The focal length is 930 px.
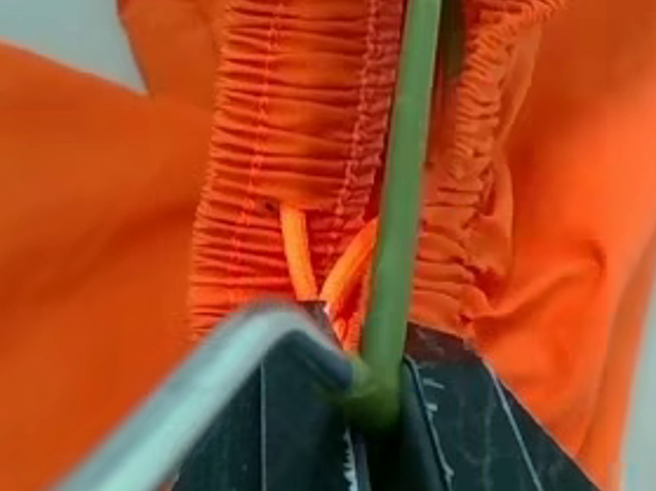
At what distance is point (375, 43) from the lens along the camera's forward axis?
12.4cm

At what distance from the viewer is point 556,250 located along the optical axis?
24.7 cm

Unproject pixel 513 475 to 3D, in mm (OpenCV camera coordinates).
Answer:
(14, 17, 69)

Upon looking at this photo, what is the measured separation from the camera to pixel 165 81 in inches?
11.84

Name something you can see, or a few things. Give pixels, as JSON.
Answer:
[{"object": "thin olive wire hanger", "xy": [410, 88]}]

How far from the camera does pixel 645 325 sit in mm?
281

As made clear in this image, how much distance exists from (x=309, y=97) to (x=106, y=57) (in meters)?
0.20

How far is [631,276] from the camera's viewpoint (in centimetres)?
25.6

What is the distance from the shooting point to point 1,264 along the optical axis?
276mm

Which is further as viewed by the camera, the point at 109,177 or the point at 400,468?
the point at 109,177

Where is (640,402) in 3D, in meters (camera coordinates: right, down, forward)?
(0.091, 0.046, 0.273)

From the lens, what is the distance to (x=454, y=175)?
123 mm

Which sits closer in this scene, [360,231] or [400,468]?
[400,468]

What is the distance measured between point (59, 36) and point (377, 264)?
0.834ft

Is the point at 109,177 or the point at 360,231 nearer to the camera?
the point at 360,231

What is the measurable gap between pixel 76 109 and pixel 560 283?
0.526 feet

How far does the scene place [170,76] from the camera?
0.987 ft

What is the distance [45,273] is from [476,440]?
0.22m
